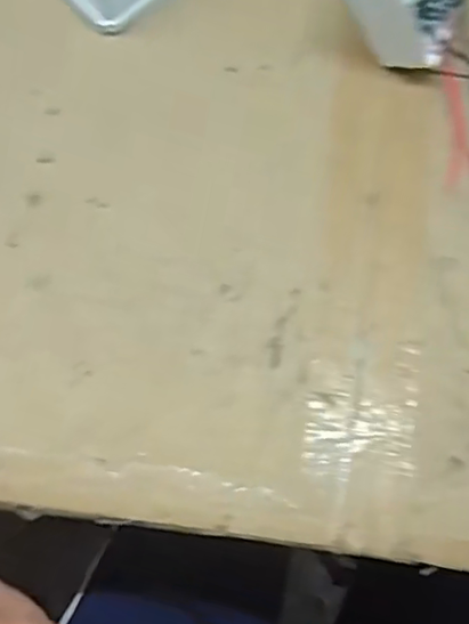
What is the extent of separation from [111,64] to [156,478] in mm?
196

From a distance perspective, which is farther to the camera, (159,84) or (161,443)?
(159,84)

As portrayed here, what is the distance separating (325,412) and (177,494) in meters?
0.069

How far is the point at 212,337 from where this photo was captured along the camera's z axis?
295 millimetres

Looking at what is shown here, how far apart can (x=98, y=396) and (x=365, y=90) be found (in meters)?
0.188

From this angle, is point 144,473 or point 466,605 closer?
point 144,473

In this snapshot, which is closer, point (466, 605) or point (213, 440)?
point (213, 440)

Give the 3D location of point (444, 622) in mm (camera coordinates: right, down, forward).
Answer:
(143, 211, 468)

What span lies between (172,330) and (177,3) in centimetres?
16.5

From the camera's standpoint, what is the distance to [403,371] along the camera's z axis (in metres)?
0.293

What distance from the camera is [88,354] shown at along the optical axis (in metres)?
0.292

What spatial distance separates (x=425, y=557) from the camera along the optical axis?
0.271 meters

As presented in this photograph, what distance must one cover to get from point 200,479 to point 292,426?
0.142ft

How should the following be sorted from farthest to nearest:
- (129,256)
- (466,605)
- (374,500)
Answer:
(466,605) > (129,256) > (374,500)

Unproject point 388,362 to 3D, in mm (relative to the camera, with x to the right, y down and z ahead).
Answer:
(65, 21, 294)

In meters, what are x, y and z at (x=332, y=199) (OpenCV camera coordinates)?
(0.044, -0.051, 0.320)

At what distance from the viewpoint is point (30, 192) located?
314 mm

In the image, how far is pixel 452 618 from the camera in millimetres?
469

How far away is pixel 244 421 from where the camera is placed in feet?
0.934

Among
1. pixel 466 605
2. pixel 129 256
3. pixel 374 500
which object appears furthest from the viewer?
pixel 466 605

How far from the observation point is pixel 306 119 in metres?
0.329

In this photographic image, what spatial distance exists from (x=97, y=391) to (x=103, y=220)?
7.7 centimetres

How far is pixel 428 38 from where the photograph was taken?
1.040 ft
